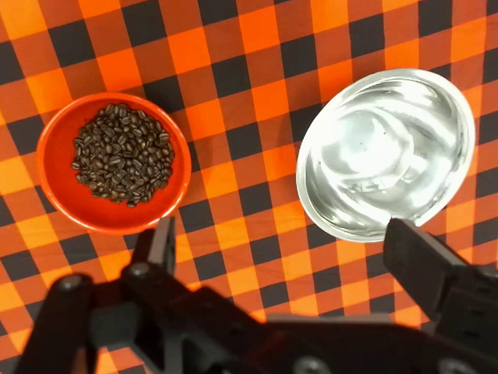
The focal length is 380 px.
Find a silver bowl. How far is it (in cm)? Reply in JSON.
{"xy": [386, 156], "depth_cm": 48.5}
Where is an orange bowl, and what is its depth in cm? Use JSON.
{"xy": [58, 167], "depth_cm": 43.5}
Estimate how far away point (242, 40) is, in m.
0.43
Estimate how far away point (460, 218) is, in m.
0.55
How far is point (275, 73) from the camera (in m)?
0.45
